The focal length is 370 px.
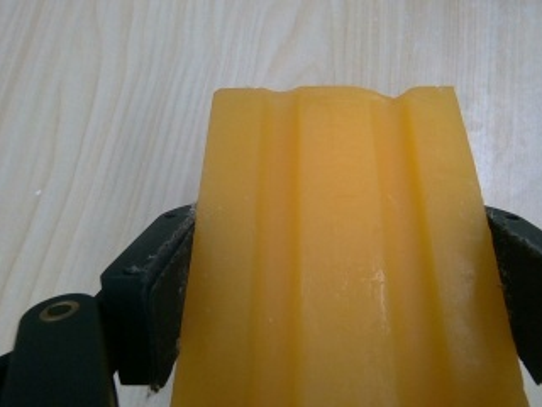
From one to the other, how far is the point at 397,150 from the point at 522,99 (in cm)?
14.8

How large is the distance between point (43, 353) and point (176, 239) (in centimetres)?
3.0

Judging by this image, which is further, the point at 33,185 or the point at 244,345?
the point at 33,185

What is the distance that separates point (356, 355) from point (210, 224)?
0.04m

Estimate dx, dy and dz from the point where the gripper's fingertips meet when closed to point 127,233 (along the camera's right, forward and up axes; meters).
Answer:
(-0.093, 0.084, -0.008)

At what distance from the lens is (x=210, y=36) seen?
21.6 cm

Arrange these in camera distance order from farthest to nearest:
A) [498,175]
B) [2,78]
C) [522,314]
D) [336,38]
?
[2,78]
[336,38]
[498,175]
[522,314]

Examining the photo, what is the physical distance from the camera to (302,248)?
0.08 m

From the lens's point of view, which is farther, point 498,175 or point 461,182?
point 498,175

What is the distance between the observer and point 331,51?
0.20m

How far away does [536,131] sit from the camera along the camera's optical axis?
18.0 centimetres

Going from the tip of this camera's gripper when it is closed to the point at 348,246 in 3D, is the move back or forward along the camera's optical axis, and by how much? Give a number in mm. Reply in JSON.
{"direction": "back", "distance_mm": 33}

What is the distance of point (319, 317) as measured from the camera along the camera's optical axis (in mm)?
75

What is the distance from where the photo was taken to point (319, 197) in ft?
0.28

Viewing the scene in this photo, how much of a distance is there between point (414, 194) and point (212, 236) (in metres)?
0.05

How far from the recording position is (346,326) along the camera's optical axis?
2.91 inches

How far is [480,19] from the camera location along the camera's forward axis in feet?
0.65

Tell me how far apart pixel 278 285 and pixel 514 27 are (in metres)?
0.21

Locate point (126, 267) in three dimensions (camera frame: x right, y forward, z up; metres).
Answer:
(-0.026, 0.068, -0.011)

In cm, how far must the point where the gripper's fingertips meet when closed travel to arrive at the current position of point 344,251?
3.3

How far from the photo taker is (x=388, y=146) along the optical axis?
8.8cm

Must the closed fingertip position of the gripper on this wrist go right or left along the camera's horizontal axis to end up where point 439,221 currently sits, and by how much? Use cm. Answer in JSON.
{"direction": "right", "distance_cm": 1.8}

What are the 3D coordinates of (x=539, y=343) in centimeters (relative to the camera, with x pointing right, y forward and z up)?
(5.2, 6.7, -2.7)

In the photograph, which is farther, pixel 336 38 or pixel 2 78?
pixel 2 78

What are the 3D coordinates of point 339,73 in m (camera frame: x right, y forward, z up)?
(0.038, 0.201, 0.072)

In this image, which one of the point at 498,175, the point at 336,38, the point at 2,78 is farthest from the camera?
the point at 2,78
